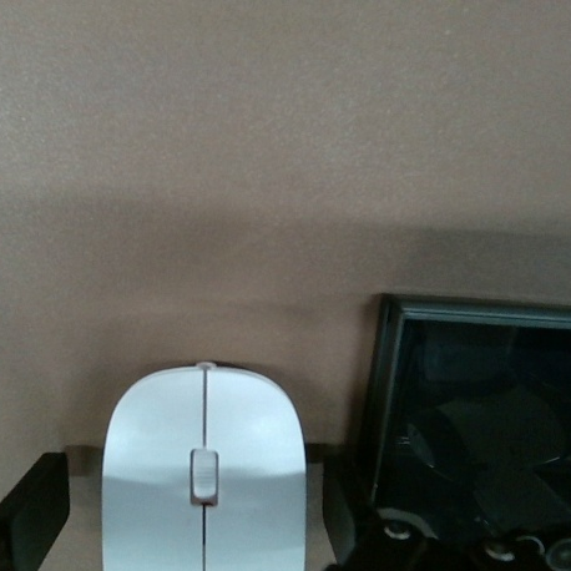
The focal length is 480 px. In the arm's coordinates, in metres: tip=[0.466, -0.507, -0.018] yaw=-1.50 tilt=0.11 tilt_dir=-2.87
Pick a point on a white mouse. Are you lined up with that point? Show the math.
White mouse: at (203, 485)
Going straight down, the gripper lands at: (195, 487)
Offset right in the picture ≈ 0.004 m
Offset up in the picture ≈ 0.022 m
Picture right, in the arm's axes = (cos(yaw), sin(yaw)) = (cos(-1.50), sin(-1.50)) = (0.071, -0.997)
Picture up, in the arm's axes = (-sin(yaw), cos(yaw)) = (0.997, 0.071)
Move = offset right × picture right + offset up × picture up = 0.004 × (0.071, -0.997) + 0.022 × (0.997, 0.071) = (0.022, -0.002) m
Target = tip + move = (0.466, -0.507) + (0.022, -0.002) = (0.488, -0.509) m
Distance to move = √(0.022² + (-0.002)²) = 0.022 m
Lined up (within 0.02 m)? 0.022 ≥ 0.02, so no
